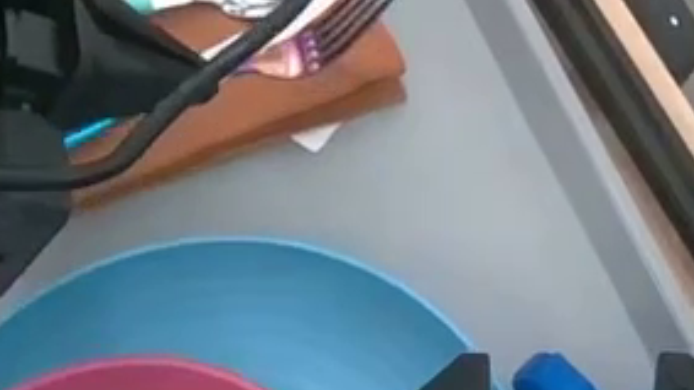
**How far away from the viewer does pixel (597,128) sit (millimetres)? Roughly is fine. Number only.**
395

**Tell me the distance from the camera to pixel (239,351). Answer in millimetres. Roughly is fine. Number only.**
354

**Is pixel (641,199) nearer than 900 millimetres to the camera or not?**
Yes

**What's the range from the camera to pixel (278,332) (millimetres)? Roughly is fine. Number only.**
354

